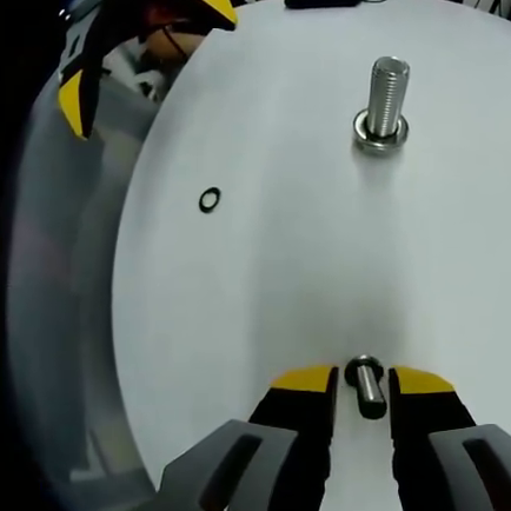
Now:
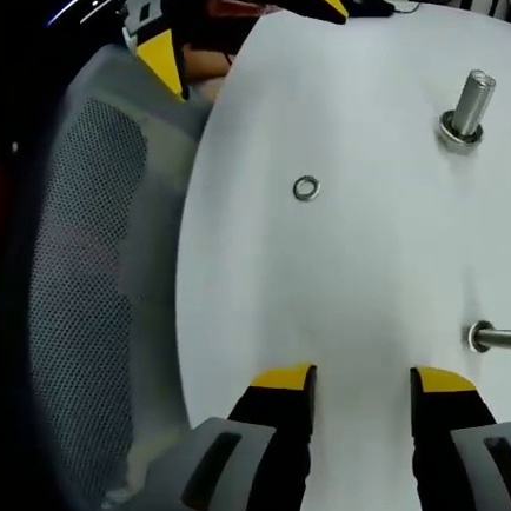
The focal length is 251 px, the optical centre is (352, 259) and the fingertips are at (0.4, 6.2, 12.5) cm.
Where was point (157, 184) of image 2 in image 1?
[105, 187]
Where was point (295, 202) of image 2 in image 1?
[200, 214]
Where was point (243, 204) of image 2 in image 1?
[161, 214]
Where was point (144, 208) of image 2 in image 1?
[92, 212]
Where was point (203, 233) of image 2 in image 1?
[131, 243]
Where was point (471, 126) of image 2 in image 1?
[390, 125]
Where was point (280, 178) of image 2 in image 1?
[191, 190]
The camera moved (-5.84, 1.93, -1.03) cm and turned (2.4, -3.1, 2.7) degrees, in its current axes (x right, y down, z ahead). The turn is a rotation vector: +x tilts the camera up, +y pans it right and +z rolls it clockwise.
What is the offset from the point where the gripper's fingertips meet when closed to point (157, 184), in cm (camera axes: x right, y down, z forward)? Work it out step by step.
In image 1: (105, 187)
Lens distortion: too large to triangulate
Depth by eye: about 17.1 cm
Right of the camera: about -18.0 cm
Down from the camera: about -7.0 cm
Offset = (right, down, depth) - fingertips = (-18.0, -7.0, 17.1) - (0.4, 6.2, 12.5) = (-18.4, -13.2, 4.6) cm
Between the fingers? no
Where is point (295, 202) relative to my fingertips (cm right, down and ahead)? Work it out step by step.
In image 1: (200, 214)
Lens distortion: too large to triangulate
Depth by eye: about 16.3 cm
Right of the camera: about -3.9 cm
Down from the camera: about -3.9 cm
Offset = (right, down, depth) - fingertips = (-3.9, -3.9, 16.3) - (0.4, 6.2, 12.5) = (-4.3, -10.1, 3.8) cm
Between the fingers? no
